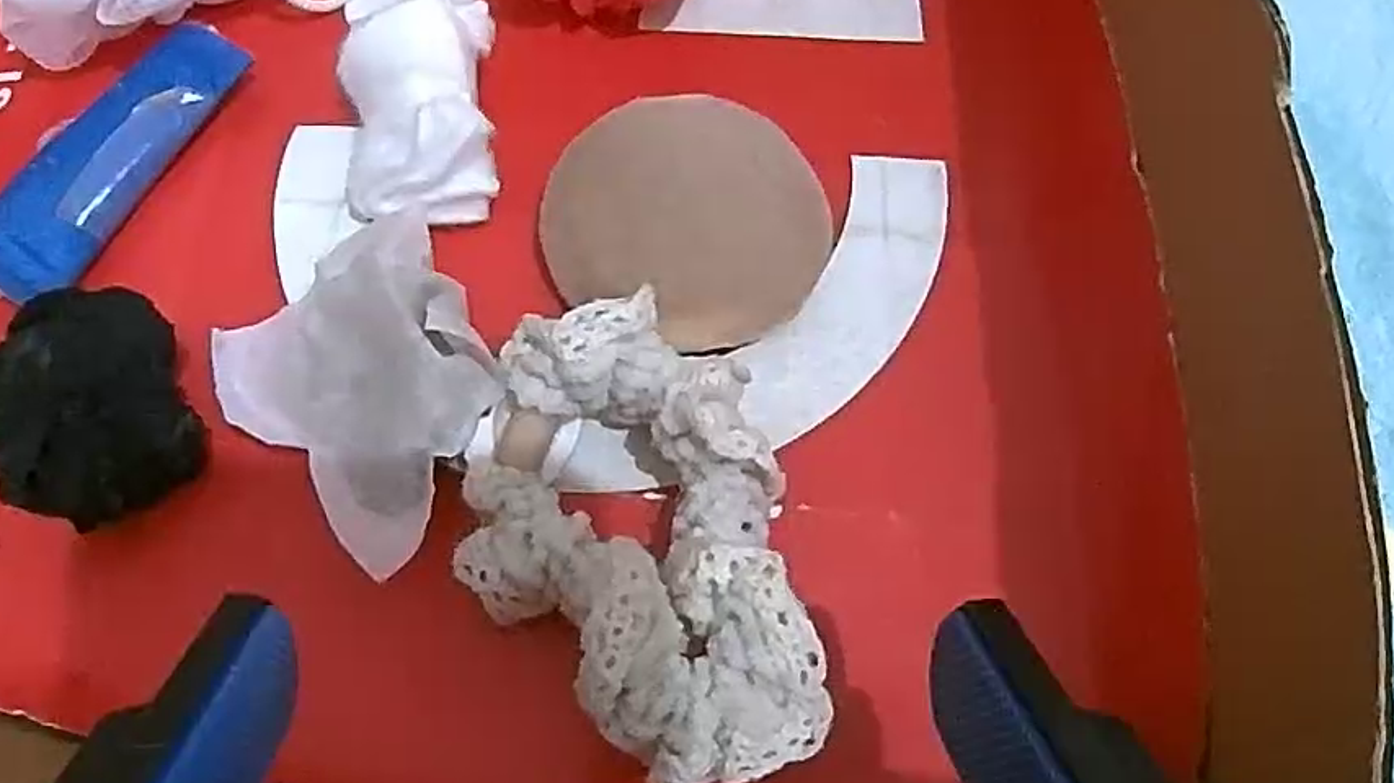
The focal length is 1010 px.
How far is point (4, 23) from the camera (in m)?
0.207
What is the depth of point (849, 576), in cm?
15.8
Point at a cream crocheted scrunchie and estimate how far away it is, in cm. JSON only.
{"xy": [738, 708], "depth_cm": 12.5}
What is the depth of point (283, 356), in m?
0.175
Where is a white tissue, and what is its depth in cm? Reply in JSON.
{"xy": [420, 39], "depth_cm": 19.0}
